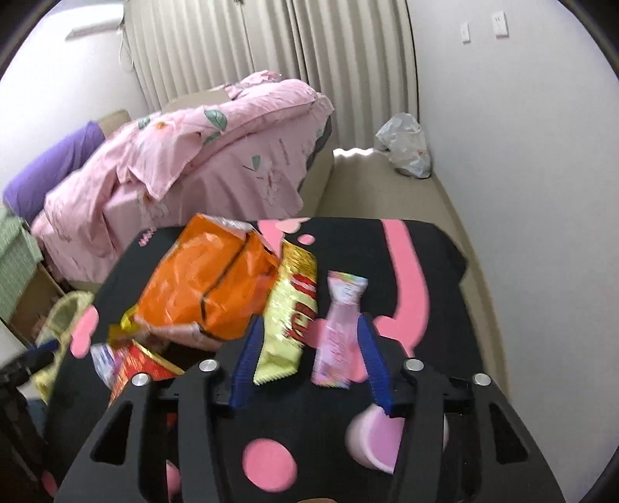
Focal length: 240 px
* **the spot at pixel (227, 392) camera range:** 6.5 cm
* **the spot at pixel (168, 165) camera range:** 32.0 cm
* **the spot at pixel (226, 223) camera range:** 24.7 cm
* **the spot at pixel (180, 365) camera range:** 19.9 cm
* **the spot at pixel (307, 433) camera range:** 15.3 cm
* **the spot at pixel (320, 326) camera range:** 22.5 cm
